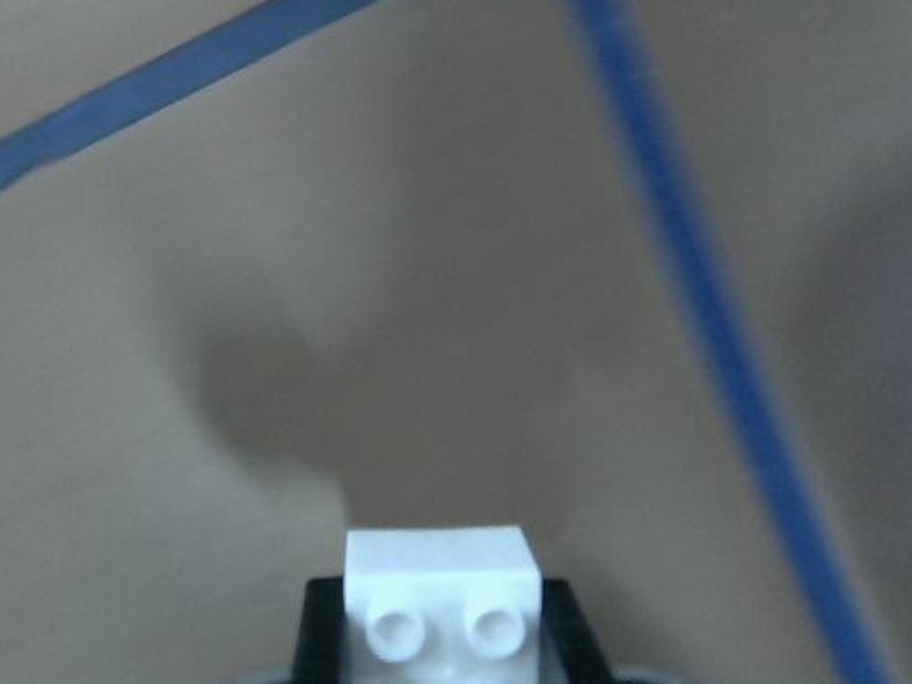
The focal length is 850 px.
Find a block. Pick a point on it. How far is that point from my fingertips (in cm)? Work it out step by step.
Where the fingertips would meet: at (446, 622), depth: about 16.0 cm
Block: at (442, 602), depth: about 14.1 cm
Ahead = object depth - fingertip depth = 14.1 - 16.0 = -1.9 cm
Right of the fingertips: about -0.2 cm
Down from the fingertips: about -1.0 cm
Total distance = sqrt(ahead^2 + right^2 + down^2) = sqrt((-1.9)^2 + (-0.2)^2 + (-1.0)^2) = 2.2 cm
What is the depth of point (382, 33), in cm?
18.6
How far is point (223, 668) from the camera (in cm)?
20.5
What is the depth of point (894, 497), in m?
0.197
